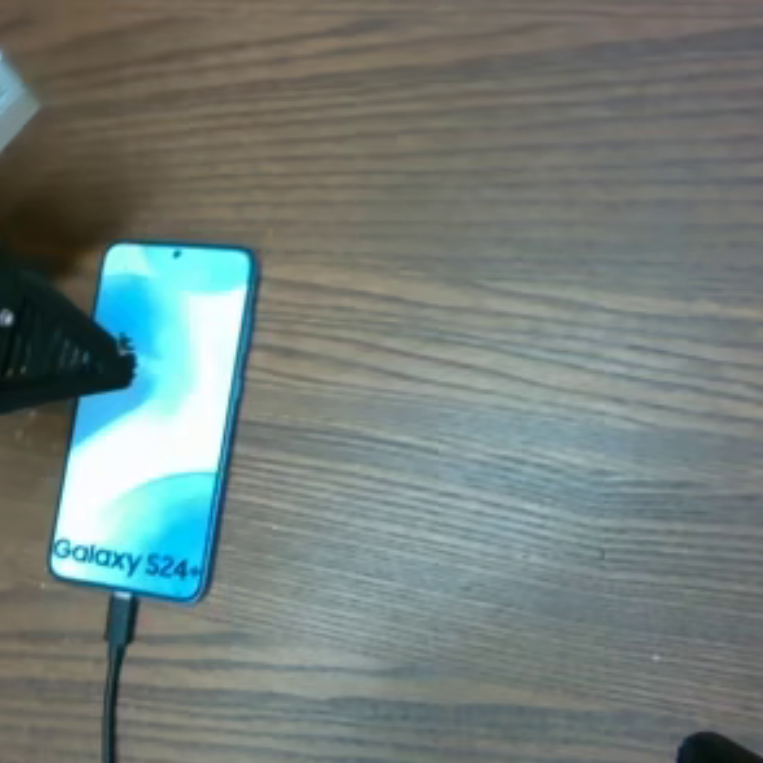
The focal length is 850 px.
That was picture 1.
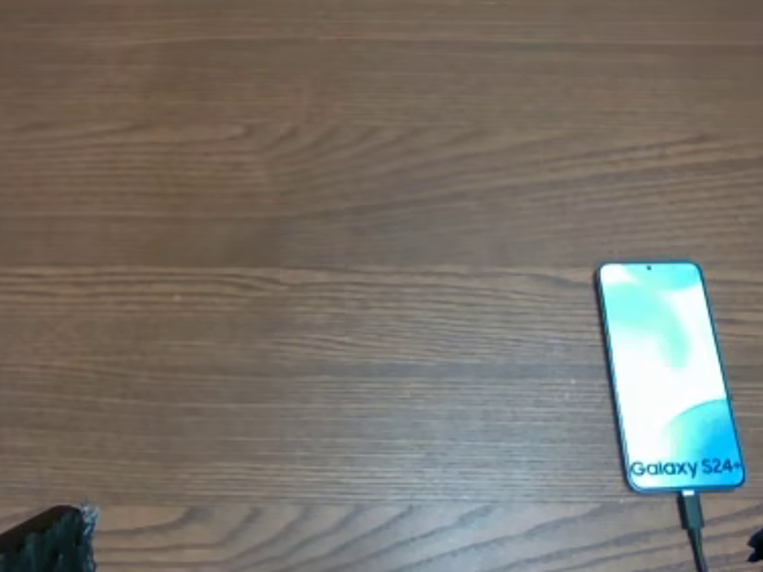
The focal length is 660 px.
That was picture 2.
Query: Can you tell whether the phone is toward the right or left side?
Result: Right
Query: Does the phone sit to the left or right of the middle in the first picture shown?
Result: Left
